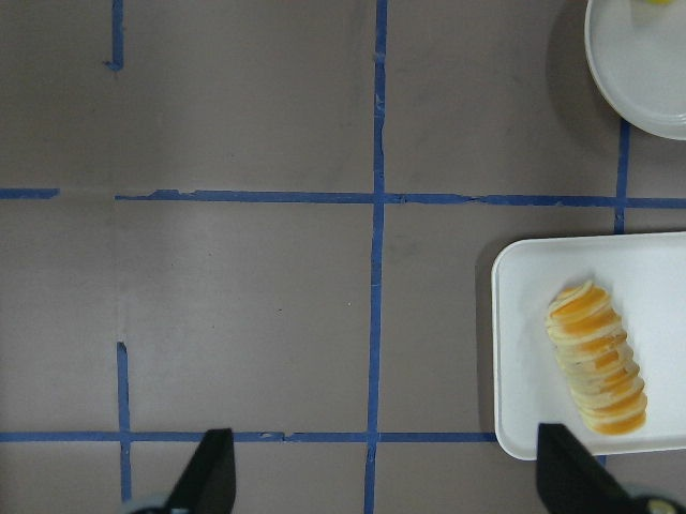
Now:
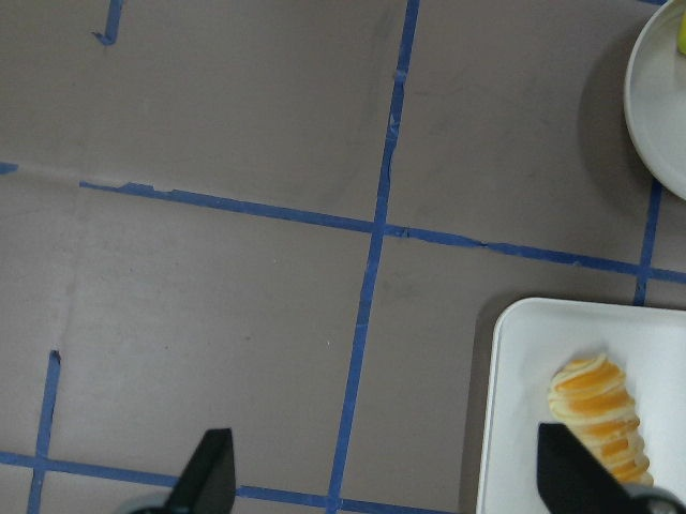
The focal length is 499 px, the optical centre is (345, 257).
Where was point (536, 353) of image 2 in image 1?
[531, 288]
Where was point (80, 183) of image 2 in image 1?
[116, 197]
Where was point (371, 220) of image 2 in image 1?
[371, 191]
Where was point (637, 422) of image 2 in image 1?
[624, 335]
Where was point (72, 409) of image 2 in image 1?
[142, 388]
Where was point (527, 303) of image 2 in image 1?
[518, 245]
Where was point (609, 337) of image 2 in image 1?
[594, 265]
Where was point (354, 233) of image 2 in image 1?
[358, 206]
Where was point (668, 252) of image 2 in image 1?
[641, 181]
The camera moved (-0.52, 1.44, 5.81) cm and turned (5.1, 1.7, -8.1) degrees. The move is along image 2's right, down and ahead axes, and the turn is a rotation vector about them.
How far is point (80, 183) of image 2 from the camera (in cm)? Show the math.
In image 1: (116, 197)
Lens distortion: small
With the camera's turn undone = (116, 197) rotated by (-5.1, -1.7, 8.1) degrees = (108, 208)
Shift in x = 108 - 80 = 28 px
Pixels from centre = 108 - 345 = -237 px
Depth = (focal length * move right - pixels from centre * move ahead) / shift = (499 * (-0.52) - (-237) * 5.81) / 28 = (-259.48 - (-1376.97)) / 28 = 1117.49 / 28 = 39.9 cm
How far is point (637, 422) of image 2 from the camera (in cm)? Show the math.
In image 1: (624, 335)
Lens distortion: small
With the camera's turn undone = (624, 335) rotated by (-5.1, -1.7, 8.1) degrees = (594, 418)
Shift in x = 594 - 637 = -43 px
Pixels from centre = 594 - 345 = 249 px
Depth = (focal length * move right - pixels from centre * move ahead) / shift = (499 * (-0.52) - 249 * 5.81) / (-43) = (-259.48 - 1446.69) / (-43) = -1706.17 / (-43) = 39.7 cm
